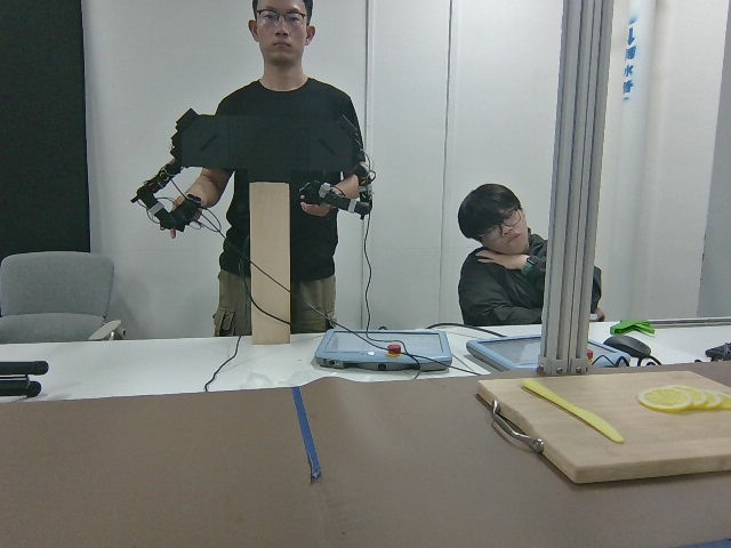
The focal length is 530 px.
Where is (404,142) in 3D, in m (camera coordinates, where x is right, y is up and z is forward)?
(0.193, 0.677, 2.659)

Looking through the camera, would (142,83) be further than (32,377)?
Yes

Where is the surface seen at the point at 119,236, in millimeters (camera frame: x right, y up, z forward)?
(-1143, 187, 2458)

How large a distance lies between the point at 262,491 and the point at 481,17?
2.713m

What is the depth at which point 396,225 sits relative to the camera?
2.717 m

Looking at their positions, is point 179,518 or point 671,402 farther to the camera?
point 671,402

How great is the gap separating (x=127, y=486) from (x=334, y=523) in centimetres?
19.3

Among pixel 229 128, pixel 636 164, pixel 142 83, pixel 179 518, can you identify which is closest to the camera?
pixel 179 518

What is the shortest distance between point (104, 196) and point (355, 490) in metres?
2.352

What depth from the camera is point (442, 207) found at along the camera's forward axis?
2747mm

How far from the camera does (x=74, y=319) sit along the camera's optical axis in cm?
206.8

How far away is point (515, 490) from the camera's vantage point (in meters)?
0.473

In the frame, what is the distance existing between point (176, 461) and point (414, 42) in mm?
2502

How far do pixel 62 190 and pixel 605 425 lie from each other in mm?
2388

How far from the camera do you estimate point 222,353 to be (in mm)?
1232

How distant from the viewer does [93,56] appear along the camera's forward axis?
2.324 metres

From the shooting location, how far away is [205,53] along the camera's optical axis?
7.938 feet

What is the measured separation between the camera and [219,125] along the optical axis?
122.5 centimetres

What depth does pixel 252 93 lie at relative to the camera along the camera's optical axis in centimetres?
168.7

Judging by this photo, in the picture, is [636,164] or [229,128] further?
[636,164]

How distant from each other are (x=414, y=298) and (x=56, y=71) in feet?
6.296

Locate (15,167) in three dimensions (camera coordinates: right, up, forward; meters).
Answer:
(-1.471, 0.461, 2.217)

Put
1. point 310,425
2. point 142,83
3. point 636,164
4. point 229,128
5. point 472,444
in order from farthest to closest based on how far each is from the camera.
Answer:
point 636,164 → point 142,83 → point 229,128 → point 310,425 → point 472,444
